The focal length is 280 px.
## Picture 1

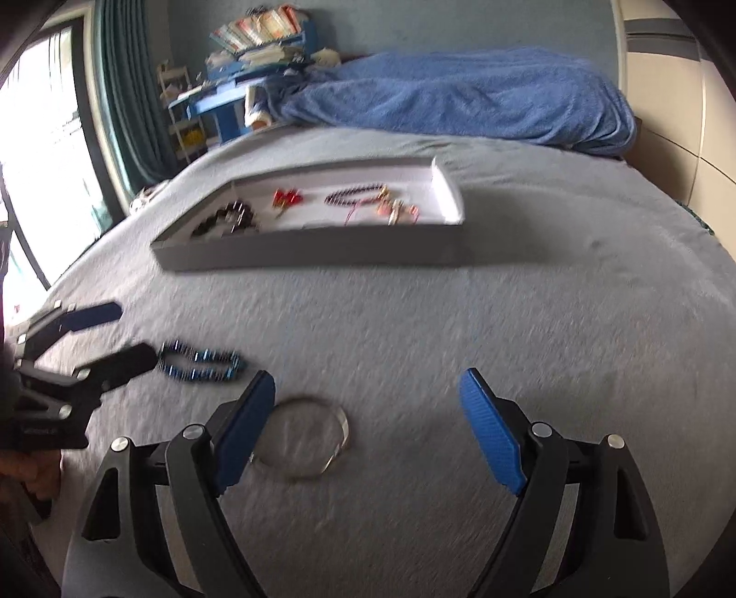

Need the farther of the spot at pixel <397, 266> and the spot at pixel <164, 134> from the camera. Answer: spot at pixel <164, 134>
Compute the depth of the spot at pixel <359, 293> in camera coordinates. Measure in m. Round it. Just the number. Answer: 0.19
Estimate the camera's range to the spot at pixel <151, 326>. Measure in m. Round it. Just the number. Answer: 0.19
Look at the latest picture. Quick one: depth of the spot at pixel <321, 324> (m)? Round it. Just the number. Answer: 0.18
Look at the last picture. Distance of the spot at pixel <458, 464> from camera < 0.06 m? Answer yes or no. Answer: No.
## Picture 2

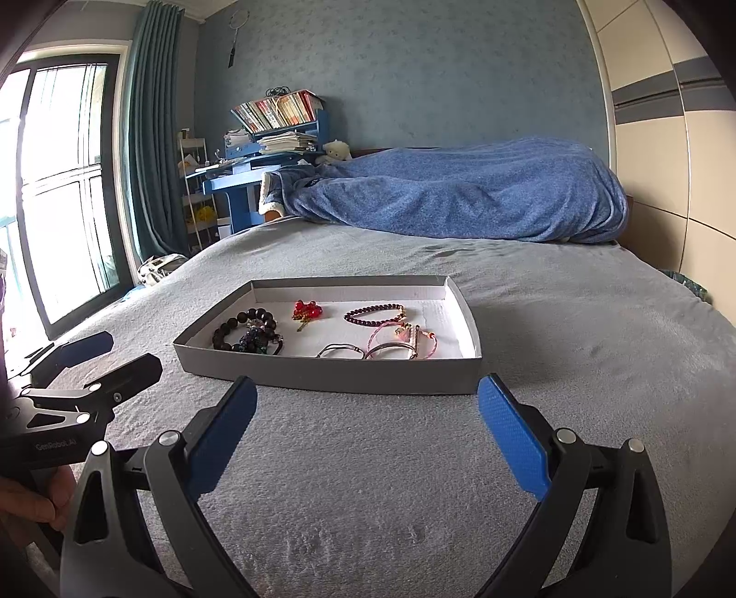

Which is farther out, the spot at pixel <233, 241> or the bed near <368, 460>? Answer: spot at pixel <233, 241>
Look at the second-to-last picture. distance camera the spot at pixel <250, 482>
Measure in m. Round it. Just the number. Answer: 0.10
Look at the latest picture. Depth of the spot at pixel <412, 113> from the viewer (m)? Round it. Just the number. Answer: 1.46
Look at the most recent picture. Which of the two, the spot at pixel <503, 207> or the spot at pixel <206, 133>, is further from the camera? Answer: spot at pixel <206, 133>
